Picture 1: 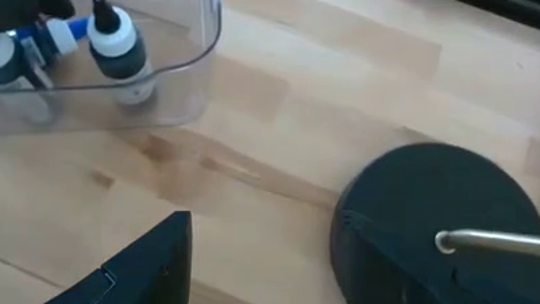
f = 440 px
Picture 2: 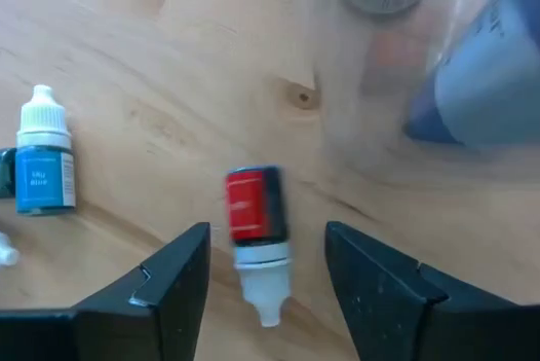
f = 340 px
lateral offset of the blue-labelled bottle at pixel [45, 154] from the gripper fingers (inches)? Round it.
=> 3 inches left.
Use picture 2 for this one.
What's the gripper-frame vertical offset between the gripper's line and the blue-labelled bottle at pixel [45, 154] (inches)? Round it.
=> Just 1 inch up.
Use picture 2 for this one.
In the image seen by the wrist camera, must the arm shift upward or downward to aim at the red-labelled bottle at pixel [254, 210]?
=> Up, as the camera sees it.
